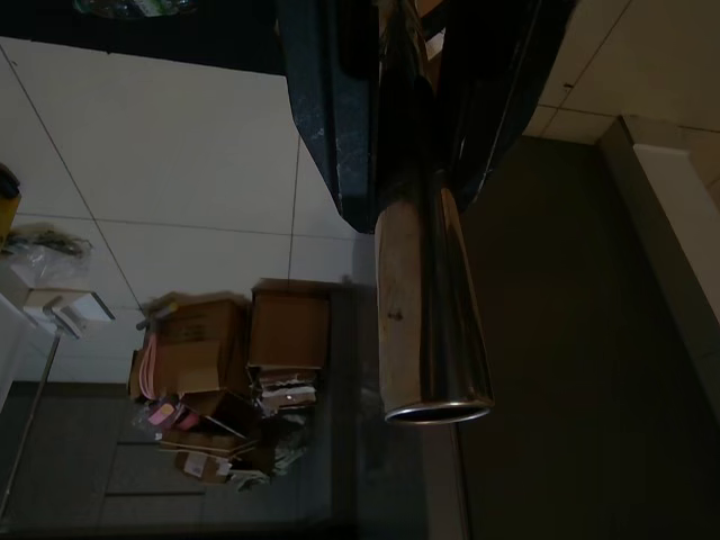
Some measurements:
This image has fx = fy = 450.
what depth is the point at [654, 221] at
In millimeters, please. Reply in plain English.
The point at [654, 221] appears at a camera distance of 852 millimeters.
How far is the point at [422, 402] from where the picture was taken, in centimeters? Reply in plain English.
The point at [422, 402] is at a depth of 6.4 centimeters.
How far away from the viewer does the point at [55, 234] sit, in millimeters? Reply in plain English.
In this image, the depth of the point at [55, 234] is roughly 1237 millimeters.
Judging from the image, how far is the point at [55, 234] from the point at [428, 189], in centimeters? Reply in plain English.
A straight line from the point at [55, 234] to the point at [428, 189] would be 144.8 centimeters long.
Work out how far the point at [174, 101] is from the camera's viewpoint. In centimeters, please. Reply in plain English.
From the lens, the point at [174, 101] is about 88.6 centimeters away.
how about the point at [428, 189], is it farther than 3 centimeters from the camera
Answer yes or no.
Yes.
